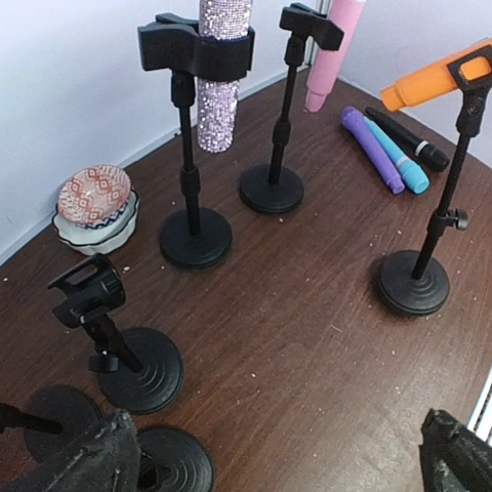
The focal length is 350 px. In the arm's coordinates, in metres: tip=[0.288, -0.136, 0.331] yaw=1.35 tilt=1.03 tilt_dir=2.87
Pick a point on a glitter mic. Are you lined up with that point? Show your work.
Glitter mic: pixel (222, 17)
Where the gripper would land, going straight down: (254, 456)
Error right in the picture ≈ -0.046 m
Error up in the picture ≈ 0.257 m
Picture right, in the arm's axes = (cos(yaw), sin(yaw)) = (cos(1.35), sin(1.35)) = (0.219, 0.976)
Picture up, in the arm's axes = (-sin(yaw), cos(yaw)) = (-0.976, 0.219)
Move = error right · picture right + error up · picture up = -0.046 · (0.219, 0.976) + 0.257 · (-0.976, 0.219) = (-0.261, 0.011) m
Goal = tip + move = (0.288, -0.136) + (-0.261, 0.011) = (0.027, -0.125) m
Length of the move = √((-0.261)² + 0.011²) = 0.261 m
Lined up (within 0.02 m)? 0.261 ≥ 0.02, so no
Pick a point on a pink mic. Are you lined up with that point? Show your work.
Pink mic: pixel (327, 60)
Where the gripper would land, going straight down: (254, 456)
Error right in the picture ≈ 0.057 m
Error up in the picture ≈ 0.372 m
Picture right, in the arm's axes = (cos(yaw), sin(yaw)) = (cos(1.35), sin(1.35)) = (0.219, 0.976)
Picture up, in the arm's axes = (-sin(yaw), cos(yaw)) = (-0.976, 0.219)
Move = error right · picture right + error up · picture up = 0.057 · (0.219, 0.976) + 0.372 · (-0.976, 0.219) = (-0.351, 0.137) m
Goal = tip + move = (0.288, -0.136) + (-0.351, 0.137) = (-0.063, 0.001) m
Length of the move = √((-0.351)² + 0.137²) = 0.377 m
Lined up (within 0.02 m)? 0.377 ≥ 0.02, so no
